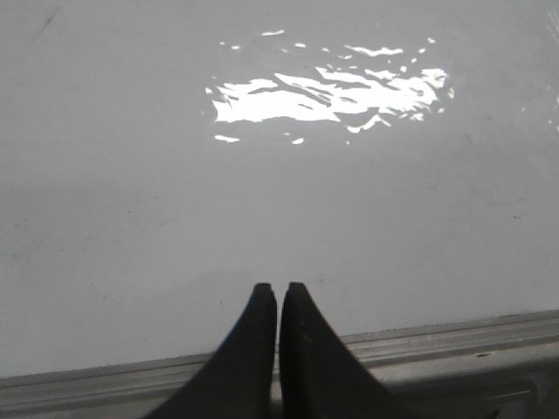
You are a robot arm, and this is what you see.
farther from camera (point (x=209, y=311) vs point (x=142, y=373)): point (x=209, y=311)
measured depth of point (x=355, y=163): 19.4 cm
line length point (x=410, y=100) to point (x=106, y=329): 16.3 cm
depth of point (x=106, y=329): 16.4 cm
